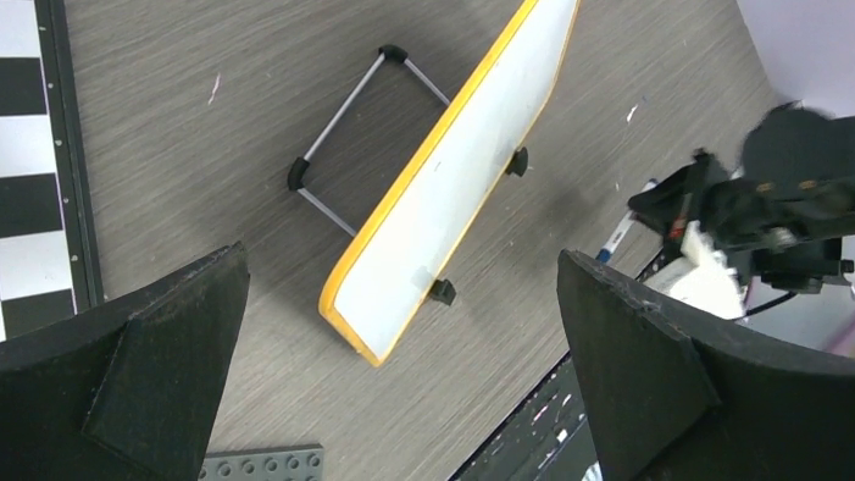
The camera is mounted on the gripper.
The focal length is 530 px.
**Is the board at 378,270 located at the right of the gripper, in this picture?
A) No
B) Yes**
A

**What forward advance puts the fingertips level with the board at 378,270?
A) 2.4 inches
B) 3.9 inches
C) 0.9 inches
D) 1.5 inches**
A

